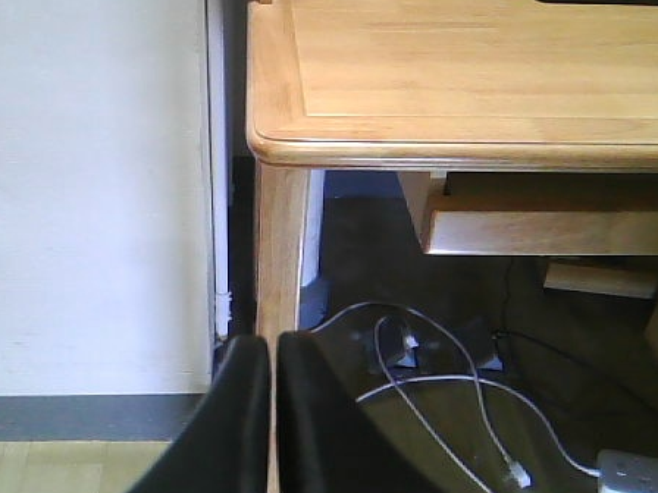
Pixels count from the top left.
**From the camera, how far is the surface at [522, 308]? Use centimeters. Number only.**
152.8

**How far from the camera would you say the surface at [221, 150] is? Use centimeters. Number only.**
91.4

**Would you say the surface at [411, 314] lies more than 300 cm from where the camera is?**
no

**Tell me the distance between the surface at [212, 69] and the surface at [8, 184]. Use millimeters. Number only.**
292

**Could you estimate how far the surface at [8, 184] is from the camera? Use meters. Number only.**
0.864

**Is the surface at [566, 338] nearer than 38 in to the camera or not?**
no

